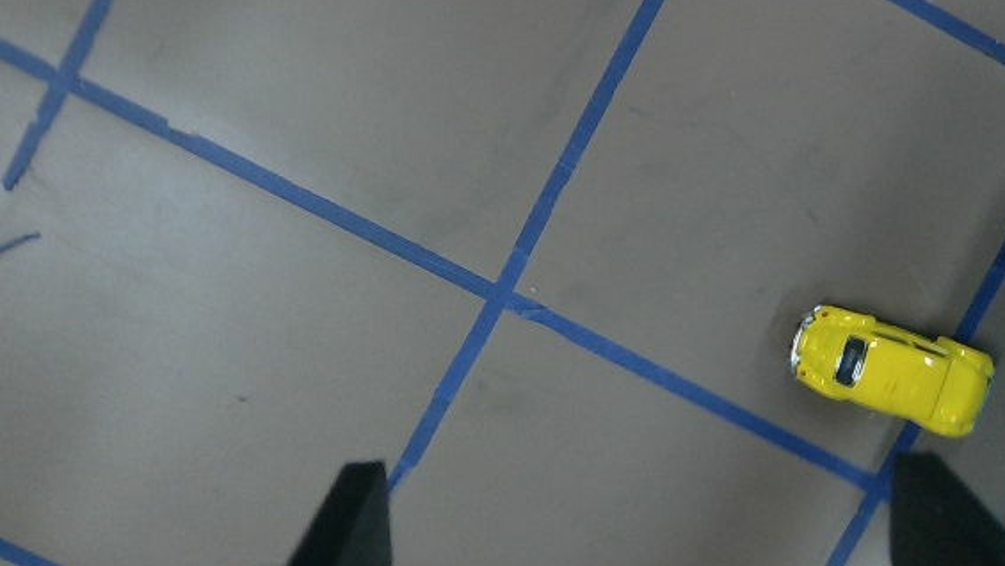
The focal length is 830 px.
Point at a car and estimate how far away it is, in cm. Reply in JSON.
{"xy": [856, 358], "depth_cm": 41.9}
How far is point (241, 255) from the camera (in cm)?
42.7
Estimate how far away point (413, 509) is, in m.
0.445
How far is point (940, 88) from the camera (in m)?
0.442
